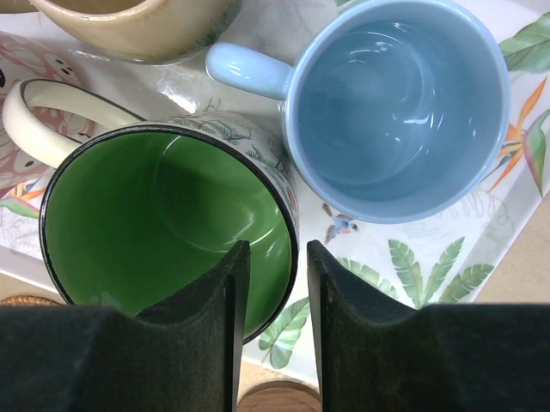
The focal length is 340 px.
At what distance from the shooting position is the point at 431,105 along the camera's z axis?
0.666ft

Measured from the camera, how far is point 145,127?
0.115 m

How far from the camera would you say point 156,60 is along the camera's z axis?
160 millimetres

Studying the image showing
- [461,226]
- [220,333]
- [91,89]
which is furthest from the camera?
[461,226]

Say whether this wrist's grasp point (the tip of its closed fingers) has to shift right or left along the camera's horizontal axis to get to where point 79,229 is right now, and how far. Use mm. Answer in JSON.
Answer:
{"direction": "left", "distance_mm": 85}

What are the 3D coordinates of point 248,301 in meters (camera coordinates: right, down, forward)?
(-0.015, 0.041, 0.153)

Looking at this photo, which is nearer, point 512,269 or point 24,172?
point 24,172

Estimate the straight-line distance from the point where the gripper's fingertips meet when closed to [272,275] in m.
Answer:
0.016

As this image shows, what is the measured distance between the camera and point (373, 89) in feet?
0.678

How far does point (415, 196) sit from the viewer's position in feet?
0.527

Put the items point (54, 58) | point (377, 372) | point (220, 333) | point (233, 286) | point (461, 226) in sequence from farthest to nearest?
point (461, 226)
point (54, 58)
point (233, 286)
point (220, 333)
point (377, 372)

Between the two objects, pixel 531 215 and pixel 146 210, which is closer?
pixel 146 210

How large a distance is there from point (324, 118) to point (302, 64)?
8.7cm

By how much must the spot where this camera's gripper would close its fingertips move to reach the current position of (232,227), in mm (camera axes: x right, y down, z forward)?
(-32, -4, 84)

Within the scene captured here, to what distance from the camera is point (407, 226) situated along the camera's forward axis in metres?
0.241

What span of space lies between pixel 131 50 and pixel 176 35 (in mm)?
21

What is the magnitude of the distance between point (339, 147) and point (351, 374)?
0.174m

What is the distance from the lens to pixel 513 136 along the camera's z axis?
219 millimetres

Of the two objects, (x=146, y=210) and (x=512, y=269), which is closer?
(x=146, y=210)

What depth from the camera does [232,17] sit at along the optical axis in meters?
0.164

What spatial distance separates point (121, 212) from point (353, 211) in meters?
0.122

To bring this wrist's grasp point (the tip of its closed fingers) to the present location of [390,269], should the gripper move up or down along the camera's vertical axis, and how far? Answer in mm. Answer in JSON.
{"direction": "down", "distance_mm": 29}

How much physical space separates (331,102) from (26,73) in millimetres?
166

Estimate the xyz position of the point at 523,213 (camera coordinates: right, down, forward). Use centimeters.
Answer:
(16.3, 0.2, 22.3)

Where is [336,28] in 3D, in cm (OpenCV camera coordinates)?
(2.1, -6.9, 12.6)

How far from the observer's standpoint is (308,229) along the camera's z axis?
243mm
